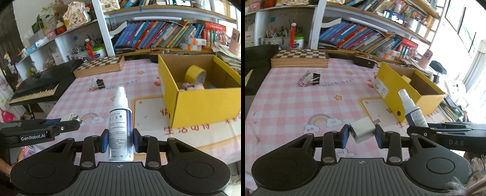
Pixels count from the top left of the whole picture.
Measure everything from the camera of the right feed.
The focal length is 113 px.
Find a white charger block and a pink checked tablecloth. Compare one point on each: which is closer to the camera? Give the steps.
White charger block: pixel (363, 130), depth ≈ 13.4 cm
Pink checked tablecloth: pixel (290, 96), depth ≈ 30.2 cm
Comparison: 13.4 < 30.2
Closer: white charger block
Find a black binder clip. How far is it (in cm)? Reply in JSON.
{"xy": [315, 79], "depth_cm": 36.8}
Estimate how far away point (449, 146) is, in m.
0.10
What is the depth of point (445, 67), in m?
1.59
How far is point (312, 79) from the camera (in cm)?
35.8
